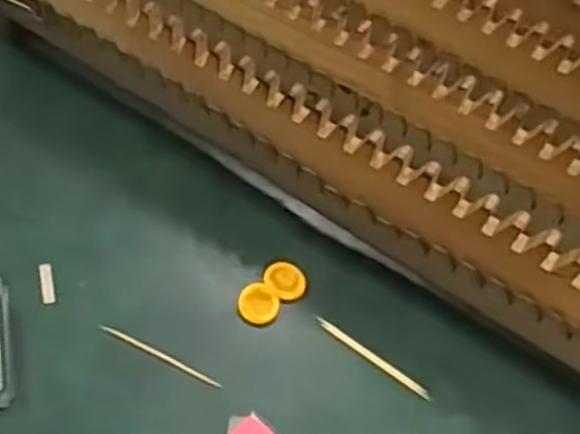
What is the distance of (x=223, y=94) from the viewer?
0.379m

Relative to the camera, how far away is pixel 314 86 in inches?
16.54

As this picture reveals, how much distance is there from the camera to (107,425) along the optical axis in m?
0.334

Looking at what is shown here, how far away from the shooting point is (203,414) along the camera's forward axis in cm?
34.7

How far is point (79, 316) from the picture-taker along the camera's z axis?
36.2 centimetres

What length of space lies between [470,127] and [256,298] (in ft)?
0.426

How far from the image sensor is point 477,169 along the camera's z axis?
1.320 ft

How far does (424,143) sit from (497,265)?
8.2cm

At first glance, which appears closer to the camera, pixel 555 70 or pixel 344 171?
pixel 344 171

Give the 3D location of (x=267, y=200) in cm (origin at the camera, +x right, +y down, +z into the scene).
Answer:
(-1.2, -0.9, 41.8)

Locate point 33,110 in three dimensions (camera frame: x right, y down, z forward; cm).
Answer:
(-14.3, -6.0, 42.3)

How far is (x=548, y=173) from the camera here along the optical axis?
0.381 metres

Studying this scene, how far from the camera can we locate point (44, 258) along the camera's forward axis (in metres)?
0.374

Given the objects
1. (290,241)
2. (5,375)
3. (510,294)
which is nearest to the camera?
(5,375)

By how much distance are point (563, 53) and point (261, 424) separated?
0.770ft

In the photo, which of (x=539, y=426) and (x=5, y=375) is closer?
(x=5, y=375)

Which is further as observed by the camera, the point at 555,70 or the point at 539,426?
the point at 555,70

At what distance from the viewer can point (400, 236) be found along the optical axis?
1.225 feet

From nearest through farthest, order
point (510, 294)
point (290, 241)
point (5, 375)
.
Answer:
point (5, 375)
point (510, 294)
point (290, 241)

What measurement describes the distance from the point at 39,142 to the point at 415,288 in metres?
0.214

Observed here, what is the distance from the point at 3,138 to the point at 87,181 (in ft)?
0.180

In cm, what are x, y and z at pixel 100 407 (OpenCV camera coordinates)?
(-8.6, 8.6, 33.8)
